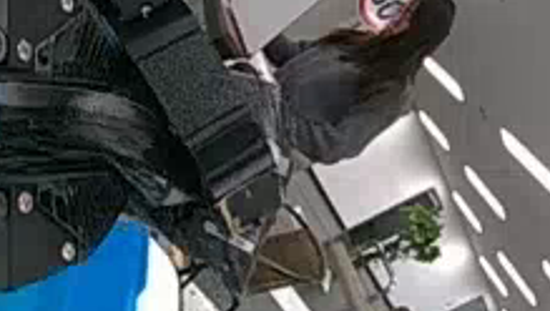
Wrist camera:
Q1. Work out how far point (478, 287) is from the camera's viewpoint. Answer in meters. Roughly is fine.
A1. 8.28 m

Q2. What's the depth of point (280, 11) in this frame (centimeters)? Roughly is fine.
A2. 128 cm

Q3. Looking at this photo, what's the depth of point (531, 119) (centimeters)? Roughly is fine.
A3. 458 cm

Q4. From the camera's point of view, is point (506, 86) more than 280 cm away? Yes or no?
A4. yes

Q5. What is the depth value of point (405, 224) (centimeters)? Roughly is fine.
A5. 807 cm

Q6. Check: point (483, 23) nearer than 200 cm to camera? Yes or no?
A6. no

